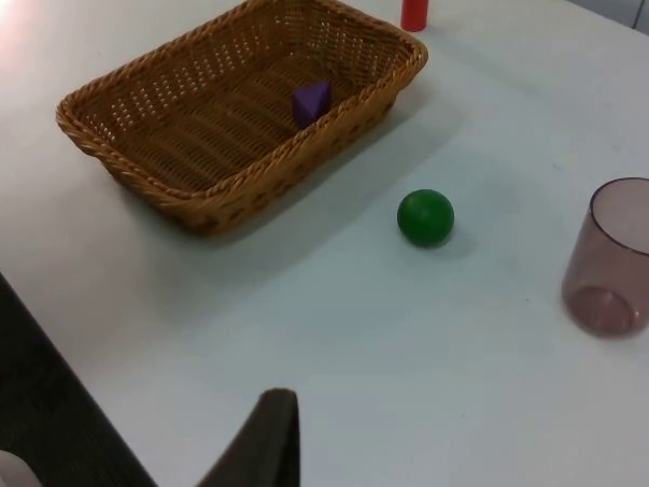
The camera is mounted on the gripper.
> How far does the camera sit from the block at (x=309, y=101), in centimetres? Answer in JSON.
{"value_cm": 59}
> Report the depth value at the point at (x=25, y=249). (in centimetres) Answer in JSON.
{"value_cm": 53}
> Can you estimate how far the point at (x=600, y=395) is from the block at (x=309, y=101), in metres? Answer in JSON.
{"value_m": 0.34}
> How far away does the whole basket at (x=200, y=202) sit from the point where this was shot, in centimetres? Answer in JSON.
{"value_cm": 48}
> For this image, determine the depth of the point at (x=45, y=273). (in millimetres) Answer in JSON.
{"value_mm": 509}
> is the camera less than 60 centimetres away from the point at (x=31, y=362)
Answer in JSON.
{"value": false}
